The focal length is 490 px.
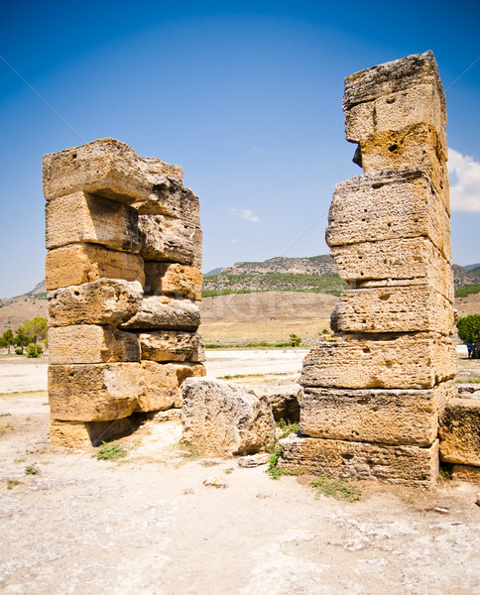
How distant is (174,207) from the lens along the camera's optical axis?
9227mm

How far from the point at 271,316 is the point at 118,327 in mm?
50230

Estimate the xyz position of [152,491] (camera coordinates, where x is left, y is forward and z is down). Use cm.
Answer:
(99, 549, 218)

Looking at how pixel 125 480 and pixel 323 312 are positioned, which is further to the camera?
pixel 323 312

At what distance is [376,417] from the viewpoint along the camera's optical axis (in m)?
5.34

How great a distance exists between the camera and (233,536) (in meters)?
4.21

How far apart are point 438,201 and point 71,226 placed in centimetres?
533

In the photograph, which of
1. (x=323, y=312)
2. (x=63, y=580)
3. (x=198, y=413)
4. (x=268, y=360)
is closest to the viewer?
(x=63, y=580)

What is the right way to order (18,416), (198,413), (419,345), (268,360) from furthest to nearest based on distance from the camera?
1. (268,360)
2. (18,416)
3. (198,413)
4. (419,345)

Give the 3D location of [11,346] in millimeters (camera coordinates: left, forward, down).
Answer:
(22340, 47781, 4798)

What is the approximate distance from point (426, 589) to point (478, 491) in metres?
2.00

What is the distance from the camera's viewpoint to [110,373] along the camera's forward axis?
7.42 m

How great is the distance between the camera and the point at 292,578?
11.5ft

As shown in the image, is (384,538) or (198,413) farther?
(198,413)

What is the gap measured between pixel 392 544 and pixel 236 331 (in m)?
47.9

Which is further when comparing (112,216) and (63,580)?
(112,216)

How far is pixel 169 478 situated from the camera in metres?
5.92

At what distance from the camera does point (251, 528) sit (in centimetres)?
439

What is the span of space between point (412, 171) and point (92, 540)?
4.90 meters

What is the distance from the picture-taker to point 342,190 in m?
5.85

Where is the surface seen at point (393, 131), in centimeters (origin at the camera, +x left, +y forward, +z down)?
(-183, 585, -199)

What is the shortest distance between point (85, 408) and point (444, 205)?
5924 millimetres

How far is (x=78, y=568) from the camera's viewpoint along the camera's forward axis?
3.72 m
